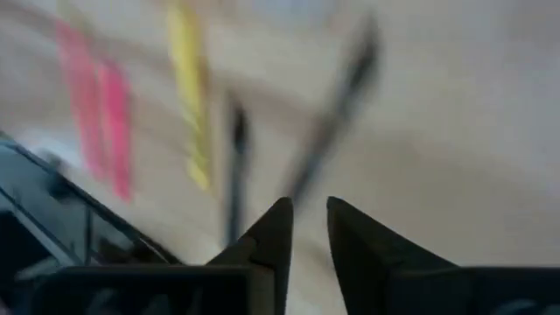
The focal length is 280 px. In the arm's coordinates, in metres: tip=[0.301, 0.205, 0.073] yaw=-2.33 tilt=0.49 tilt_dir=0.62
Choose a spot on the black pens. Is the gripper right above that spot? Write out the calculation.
Black pens: at (236, 166)
Where the gripper would land: (356, 160)
Error right in the picture ≈ -0.090 m
Error up in the picture ≈ -0.016 m
Picture right, in the arm's axes = (cos(yaw), sin(yaw)) = (cos(-2.33), sin(-2.33)) = (-0.688, -0.725)
Picture up, in the arm's axes = (-sin(yaw), cos(yaw)) = (0.725, -0.688)
Move = error right · picture right + error up · picture up = -0.090 · (-0.688, -0.725) + (-0.016) · (0.725, -0.688) = (0.050, 0.076) m
New position = tip + move = (0.301, 0.205) + (0.050, 0.076) = (0.351, 0.281) m
Length of the move = √(0.050² + 0.076²) = 0.091 m
Lined up (within 0.02 m)? 0.091 ≥ 0.02, so no
